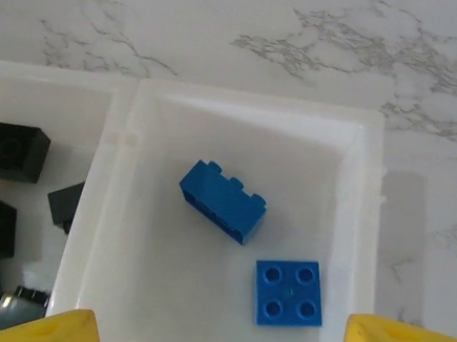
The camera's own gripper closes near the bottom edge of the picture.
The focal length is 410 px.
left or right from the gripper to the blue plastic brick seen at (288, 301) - Right
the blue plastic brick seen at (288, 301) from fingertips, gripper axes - 3.2 cm right, then 6.8 cm down, then 8.7 cm forward
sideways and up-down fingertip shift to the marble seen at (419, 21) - 14.8 cm right, then 4.8 cm up
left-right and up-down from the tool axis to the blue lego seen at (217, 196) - 0.3 cm left, then 3.5 cm down
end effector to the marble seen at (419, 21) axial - 26.1 cm
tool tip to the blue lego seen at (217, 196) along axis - 13.3 cm
